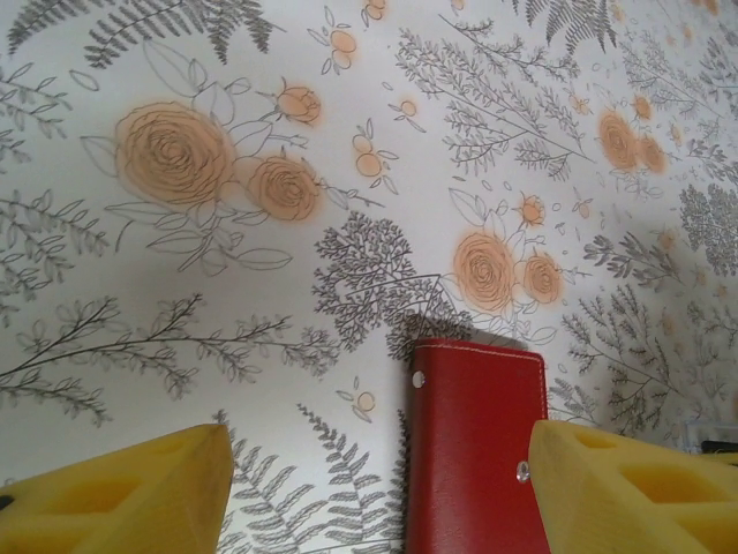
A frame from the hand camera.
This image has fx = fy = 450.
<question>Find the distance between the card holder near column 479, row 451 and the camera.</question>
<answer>Around 180 millimetres.</answer>
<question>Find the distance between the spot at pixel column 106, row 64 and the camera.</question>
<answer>Around 155 millimetres.</answer>
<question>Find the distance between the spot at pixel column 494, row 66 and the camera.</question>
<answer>Around 261 millimetres.</answer>
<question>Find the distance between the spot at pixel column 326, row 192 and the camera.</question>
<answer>Around 188 millimetres.</answer>
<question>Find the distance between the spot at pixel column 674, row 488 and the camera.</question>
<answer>Around 62 millimetres.</answer>
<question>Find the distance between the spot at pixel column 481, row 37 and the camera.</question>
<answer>Around 261 millimetres.</answer>
